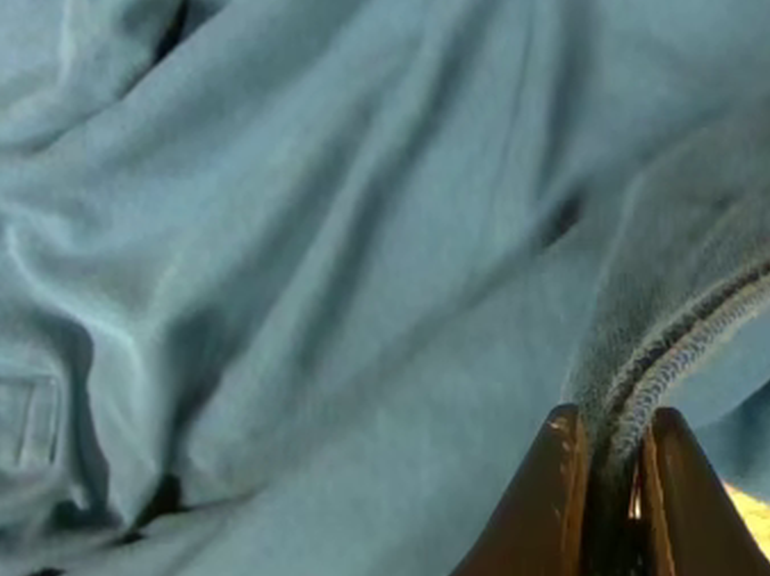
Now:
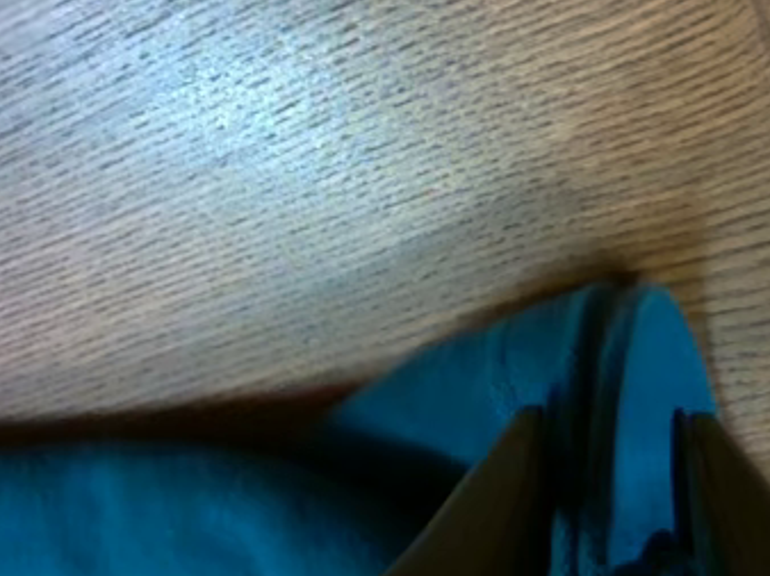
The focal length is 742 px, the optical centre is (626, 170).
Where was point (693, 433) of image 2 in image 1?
on the gripper
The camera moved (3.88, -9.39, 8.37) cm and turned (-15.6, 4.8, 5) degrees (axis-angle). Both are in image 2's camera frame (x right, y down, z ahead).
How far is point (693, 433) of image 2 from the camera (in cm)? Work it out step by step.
In image 1: it moves with the camera, so can't triangulate
Depth by eye ≈ 8.2 cm
